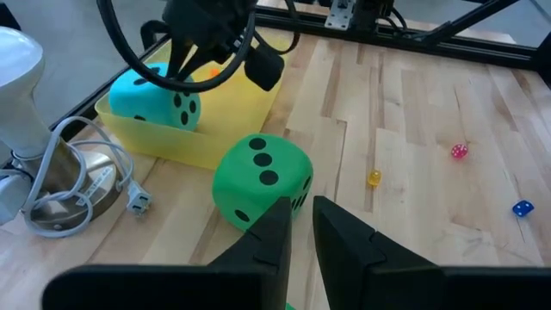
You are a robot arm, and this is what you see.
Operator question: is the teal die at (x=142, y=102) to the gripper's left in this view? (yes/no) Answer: Yes.
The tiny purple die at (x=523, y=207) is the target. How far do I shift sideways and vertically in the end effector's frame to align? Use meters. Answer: Right 0.271m, down 0.107m.
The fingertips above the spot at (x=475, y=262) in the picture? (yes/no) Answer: Yes.
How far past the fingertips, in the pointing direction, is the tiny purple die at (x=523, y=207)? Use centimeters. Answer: 18.3cm.
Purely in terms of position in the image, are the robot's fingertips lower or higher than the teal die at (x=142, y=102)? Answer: Lower.
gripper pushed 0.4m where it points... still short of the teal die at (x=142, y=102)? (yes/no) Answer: No.
